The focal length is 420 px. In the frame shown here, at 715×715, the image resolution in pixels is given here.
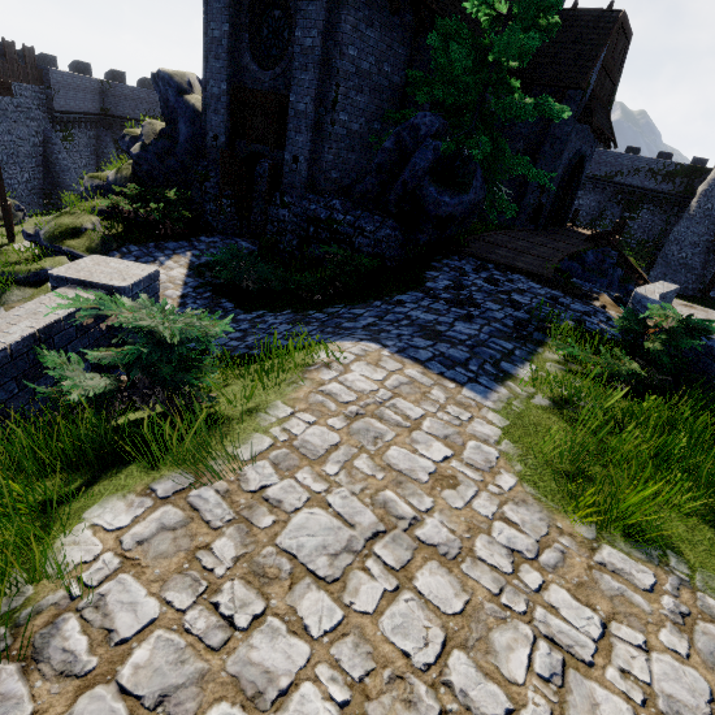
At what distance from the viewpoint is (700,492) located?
11.8ft

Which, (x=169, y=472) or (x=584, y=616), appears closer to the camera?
(x=584, y=616)

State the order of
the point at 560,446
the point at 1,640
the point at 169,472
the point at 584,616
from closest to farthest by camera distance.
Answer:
1. the point at 1,640
2. the point at 584,616
3. the point at 169,472
4. the point at 560,446

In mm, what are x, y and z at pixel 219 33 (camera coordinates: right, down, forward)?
(-4163, -9799, 12727)

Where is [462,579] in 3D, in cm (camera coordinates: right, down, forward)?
(67, 141, 263)

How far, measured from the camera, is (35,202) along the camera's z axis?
98.6 feet

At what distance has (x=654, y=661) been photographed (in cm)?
237

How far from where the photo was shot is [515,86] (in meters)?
11.0

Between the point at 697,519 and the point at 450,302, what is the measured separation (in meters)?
5.22

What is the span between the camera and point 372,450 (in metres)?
3.58

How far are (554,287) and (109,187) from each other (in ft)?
49.0

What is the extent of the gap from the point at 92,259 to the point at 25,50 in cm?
3247

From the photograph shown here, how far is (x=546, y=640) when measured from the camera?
2.37 meters

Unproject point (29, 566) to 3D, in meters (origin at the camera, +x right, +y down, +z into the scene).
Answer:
(-1.88, 1.20, 2.47)

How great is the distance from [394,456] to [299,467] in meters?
0.82

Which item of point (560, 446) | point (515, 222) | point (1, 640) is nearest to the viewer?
point (1, 640)

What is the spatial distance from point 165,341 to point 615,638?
13.5 ft

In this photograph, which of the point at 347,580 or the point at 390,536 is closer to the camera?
the point at 347,580

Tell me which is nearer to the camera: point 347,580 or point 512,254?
point 347,580

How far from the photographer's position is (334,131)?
1149 centimetres

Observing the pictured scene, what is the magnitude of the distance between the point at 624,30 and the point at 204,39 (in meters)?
17.8

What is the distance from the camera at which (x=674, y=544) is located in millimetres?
3208

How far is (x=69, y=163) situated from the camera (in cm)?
3173
